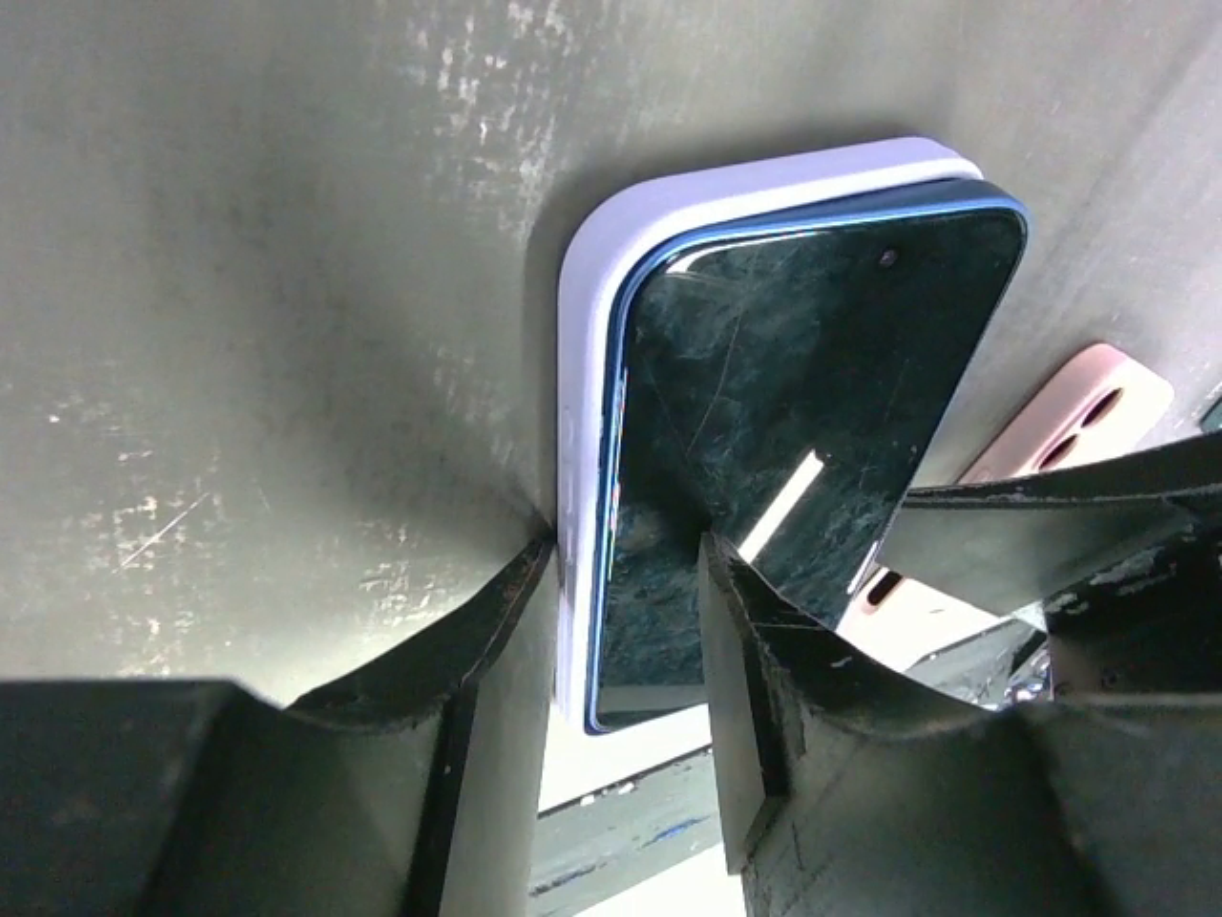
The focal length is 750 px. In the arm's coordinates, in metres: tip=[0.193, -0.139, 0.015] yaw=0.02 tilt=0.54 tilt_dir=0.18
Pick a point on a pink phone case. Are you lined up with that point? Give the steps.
Pink phone case: at (1100, 402)
Spot straight below the gripper: (625, 555)
Offset right in the picture ≈ 0.163 m
Offset up in the picture ≈ -0.030 m (as if seen from straight overhead; perspective puts the point's pixel above the landing spot)
Picture right, in the arm's axes = (cos(yaw), sin(yaw)) = (cos(0.02), sin(0.02)) = (1.000, 0.020)
Picture up, in the arm's axes = (-sin(yaw), cos(yaw)) = (-0.020, 1.000)
Move = offset right · picture right + offset up · picture up = 0.163 · (1.000, 0.020) + (-0.030) · (-0.020, 1.000) = (0.164, -0.027) m
Target = tip + move = (0.193, -0.139) + (0.164, -0.027) = (0.357, -0.166) m
Length of the move = √(0.164² + (-0.027)²) = 0.166 m
Lined up (within 0.02 m)? 0.166 ≥ 0.02, so no
